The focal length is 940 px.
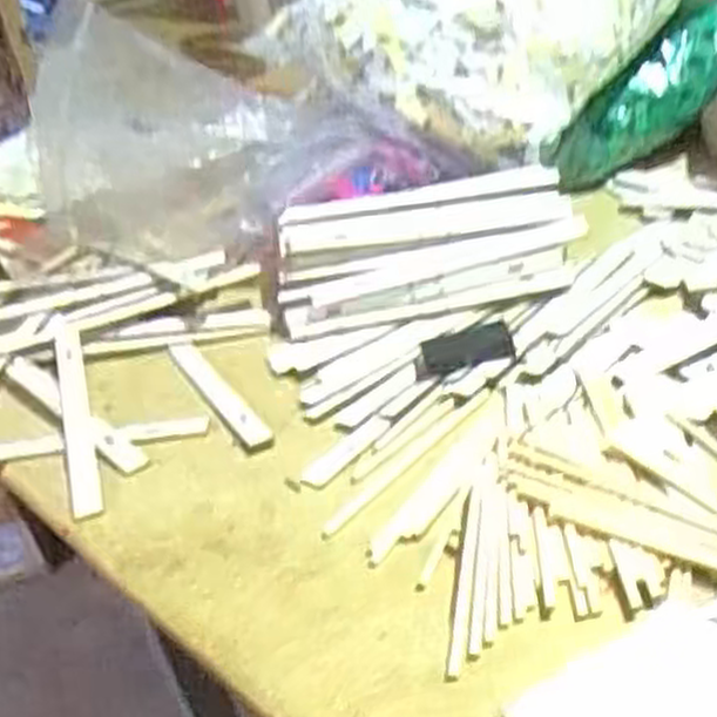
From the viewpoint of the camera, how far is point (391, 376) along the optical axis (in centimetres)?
60.2

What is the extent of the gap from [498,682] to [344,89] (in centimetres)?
52.8

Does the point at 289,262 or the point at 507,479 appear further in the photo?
the point at 289,262

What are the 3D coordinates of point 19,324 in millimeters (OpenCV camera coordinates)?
(-230, -18, 726)

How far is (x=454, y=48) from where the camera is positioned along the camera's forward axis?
74.1cm

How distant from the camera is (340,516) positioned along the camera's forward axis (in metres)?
0.500

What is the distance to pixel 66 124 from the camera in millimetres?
829

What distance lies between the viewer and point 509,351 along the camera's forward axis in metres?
0.592

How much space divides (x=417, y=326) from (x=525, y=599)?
0.873 feet

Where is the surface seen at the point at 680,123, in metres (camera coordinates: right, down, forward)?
(0.287, -0.209, 0.837)

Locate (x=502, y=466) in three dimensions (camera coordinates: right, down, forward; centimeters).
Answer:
(7.7, 5.8, 49.6)

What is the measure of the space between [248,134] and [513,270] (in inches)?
8.58

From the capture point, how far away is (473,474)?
1.653 ft

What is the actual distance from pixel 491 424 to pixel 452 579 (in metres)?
0.121

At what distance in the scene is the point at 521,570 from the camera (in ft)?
1.417

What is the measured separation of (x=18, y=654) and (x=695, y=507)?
141.6cm

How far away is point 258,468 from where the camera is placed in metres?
0.556

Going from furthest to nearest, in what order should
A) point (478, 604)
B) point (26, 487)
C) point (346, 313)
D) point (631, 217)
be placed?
1. point (631, 217)
2. point (346, 313)
3. point (26, 487)
4. point (478, 604)

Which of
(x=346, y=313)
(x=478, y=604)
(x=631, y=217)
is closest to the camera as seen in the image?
(x=478, y=604)

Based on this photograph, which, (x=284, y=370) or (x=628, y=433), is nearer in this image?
(x=628, y=433)

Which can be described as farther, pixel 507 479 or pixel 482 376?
pixel 482 376

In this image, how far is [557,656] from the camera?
387mm

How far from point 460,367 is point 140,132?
1.089 feet
